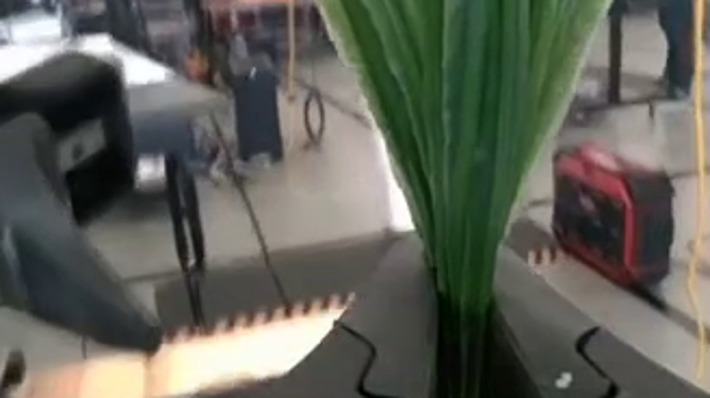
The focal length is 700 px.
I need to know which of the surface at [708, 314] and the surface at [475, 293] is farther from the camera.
The surface at [708, 314].
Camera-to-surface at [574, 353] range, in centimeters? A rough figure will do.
7 cm.
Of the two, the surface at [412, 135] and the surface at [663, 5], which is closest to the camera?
The surface at [412, 135].
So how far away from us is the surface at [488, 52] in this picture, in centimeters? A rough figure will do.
8 cm.
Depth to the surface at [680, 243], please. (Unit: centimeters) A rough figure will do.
263 cm.
